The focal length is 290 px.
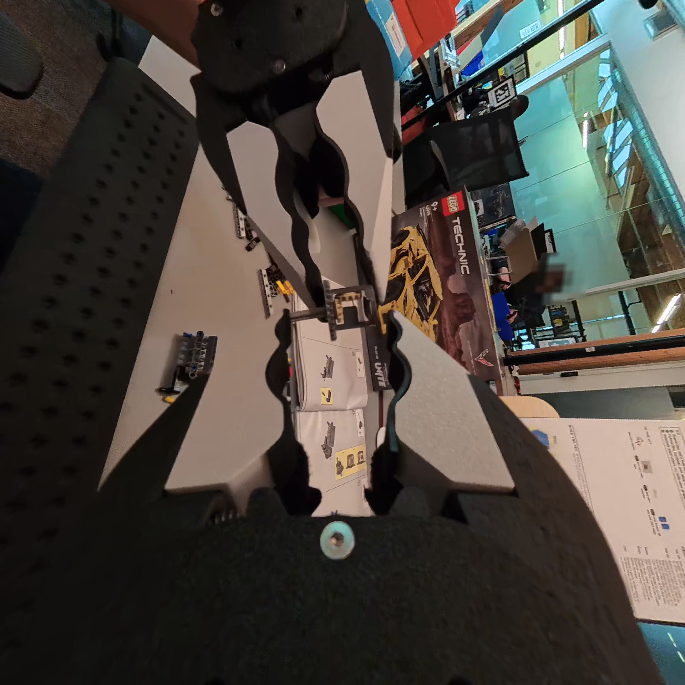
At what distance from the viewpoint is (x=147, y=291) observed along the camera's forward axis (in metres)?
0.297

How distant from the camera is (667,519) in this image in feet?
1.477

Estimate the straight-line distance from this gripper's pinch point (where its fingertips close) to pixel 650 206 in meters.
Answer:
5.326

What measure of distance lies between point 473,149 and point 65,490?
5.946ft

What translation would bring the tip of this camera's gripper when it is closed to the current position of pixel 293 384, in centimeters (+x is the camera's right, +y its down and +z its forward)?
(-7.8, 8.2, 31.2)

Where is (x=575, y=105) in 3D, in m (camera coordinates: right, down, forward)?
(3.459, -3.518, 4.271)

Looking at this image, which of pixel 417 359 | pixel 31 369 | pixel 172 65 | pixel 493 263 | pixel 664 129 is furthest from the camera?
pixel 664 129

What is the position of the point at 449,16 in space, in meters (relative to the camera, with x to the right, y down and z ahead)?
(0.385, -1.173, 1.035)

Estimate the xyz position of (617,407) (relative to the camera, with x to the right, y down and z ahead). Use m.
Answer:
(2.838, 0.671, 2.963)

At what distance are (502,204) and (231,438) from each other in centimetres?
251.9

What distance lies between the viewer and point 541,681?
0.036m

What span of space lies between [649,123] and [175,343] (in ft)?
18.407

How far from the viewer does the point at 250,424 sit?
0.247 feet

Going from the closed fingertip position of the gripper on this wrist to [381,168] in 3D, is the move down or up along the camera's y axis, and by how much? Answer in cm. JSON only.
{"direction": "up", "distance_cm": 6.2}

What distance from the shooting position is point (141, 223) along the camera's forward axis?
0.990 ft

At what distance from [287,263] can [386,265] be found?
0.047 metres

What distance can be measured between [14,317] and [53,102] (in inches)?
43.48

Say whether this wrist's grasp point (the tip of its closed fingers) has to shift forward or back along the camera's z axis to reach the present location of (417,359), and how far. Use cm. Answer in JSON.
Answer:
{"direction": "back", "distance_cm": 5.3}

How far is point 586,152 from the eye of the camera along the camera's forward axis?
3.868m

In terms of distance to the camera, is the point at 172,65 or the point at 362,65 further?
the point at 172,65

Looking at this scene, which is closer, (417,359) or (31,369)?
(417,359)

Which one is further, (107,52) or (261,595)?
(107,52)

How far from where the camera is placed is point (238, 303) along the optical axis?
40.6 centimetres

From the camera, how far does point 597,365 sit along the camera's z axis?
2.125 metres

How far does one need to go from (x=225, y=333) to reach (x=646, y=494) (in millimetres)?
702

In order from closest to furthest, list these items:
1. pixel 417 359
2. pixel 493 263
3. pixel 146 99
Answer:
1. pixel 417 359
2. pixel 146 99
3. pixel 493 263

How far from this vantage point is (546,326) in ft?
12.609
